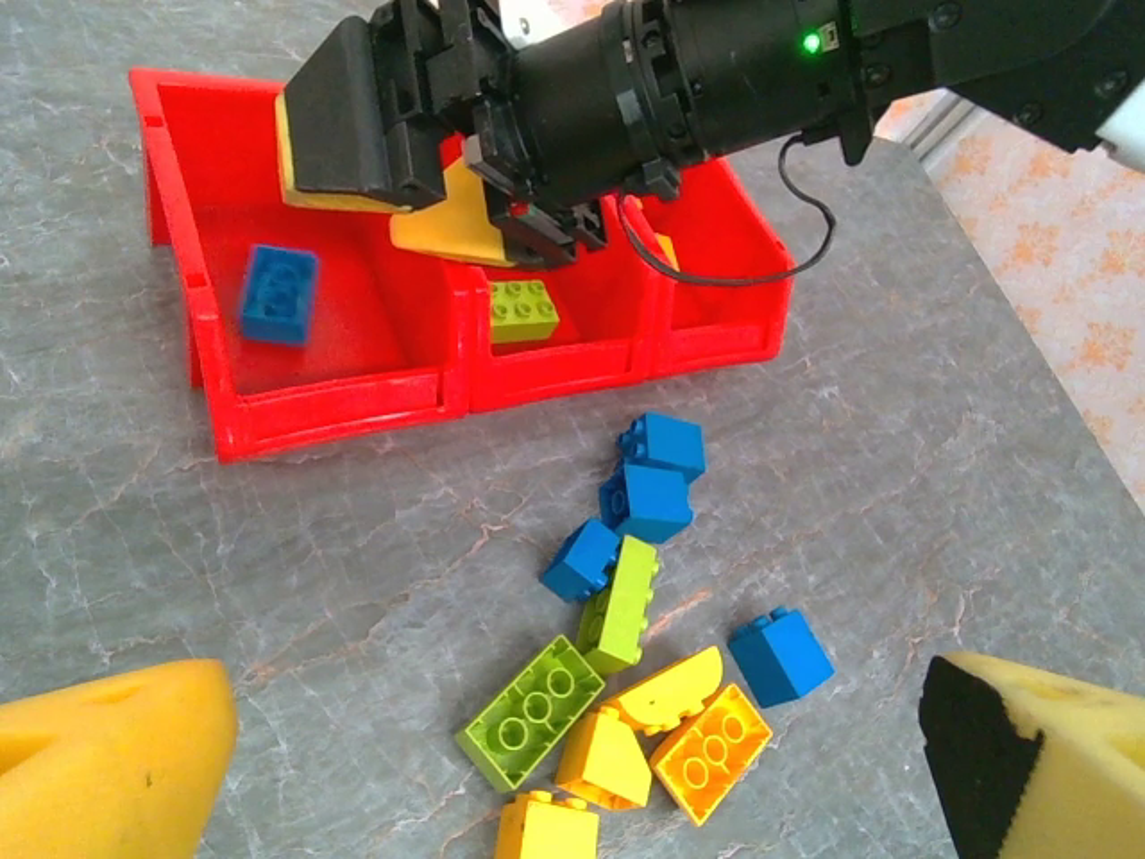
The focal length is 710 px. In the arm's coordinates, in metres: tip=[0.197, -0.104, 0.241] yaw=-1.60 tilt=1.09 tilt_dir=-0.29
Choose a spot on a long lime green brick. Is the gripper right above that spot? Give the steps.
Long lime green brick: at (526, 720)
Going straight down, the gripper lands at: (313, 815)
Error right in the picture ≈ 0.080 m
Error up in the picture ≈ 0.038 m
Picture right, in the arm's axes = (cos(yaw), sin(yaw)) = (cos(-1.60), sin(-1.60)) = (-0.029, -1.000)
Picture up, in the arm's axes = (-sin(yaw), cos(yaw)) = (1.000, -0.029)
Move = error right × picture right + error up × picture up = 0.080 × (-0.029, -1.000) + 0.038 × (1.000, -0.029) = (0.036, -0.081) m
Target = tip + move = (0.197, -0.104) + (0.036, -0.081) = (0.233, -0.185) m
Distance to move = √(0.036² + (-0.081)²) = 0.089 m
Lined up (within 0.02 m)? 0.089 ≥ 0.02, so no
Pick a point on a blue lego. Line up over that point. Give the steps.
Blue lego: at (777, 652)
Going straight down, the gripper lands at: (313, 815)
Error right in the picture ≈ 0.215 m
Error up in the picture ≈ 0.080 m
Picture right, in the arm's axes = (cos(yaw), sin(yaw)) = (cos(-1.60), sin(-1.60)) = (-0.029, -1.000)
Picture up, in the arm's axes = (-sin(yaw), cos(yaw)) = (1.000, -0.029)
Move = error right × picture right + error up × picture up = 0.215 × (-0.029, -1.000) + 0.080 × (1.000, -0.029) = (0.074, -0.217) m
Target = tip + move = (0.197, -0.104) + (0.074, -0.217) = (0.271, -0.321) m
Distance to move = √(0.074² + (-0.217)²) = 0.229 m
Lined up before moving (within 0.02 m)? 0.229 ≥ 0.02, so no
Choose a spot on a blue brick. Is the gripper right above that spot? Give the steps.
Blue brick: at (575, 577)
Going straight down, the gripper lands at: (313, 815)
Error right in the picture ≈ 0.101 m
Error up in the picture ≈ 0.106 m
Picture right, in the arm's axes = (cos(yaw), sin(yaw)) = (cos(-1.60), sin(-1.60)) = (-0.029, -1.000)
Picture up, in the arm's axes = (-sin(yaw), cos(yaw)) = (1.000, -0.029)
Move = error right × picture right + error up × picture up = 0.101 × (-0.029, -1.000) + 0.106 × (1.000, -0.029) = (0.103, -0.104) m
Target = tip + move = (0.197, -0.104) + (0.103, -0.104) = (0.300, -0.208) m
Distance to move = √(0.103² + (-0.104)²) = 0.146 m
Lined up (within 0.02 m)? 0.146 ≥ 0.02, so no
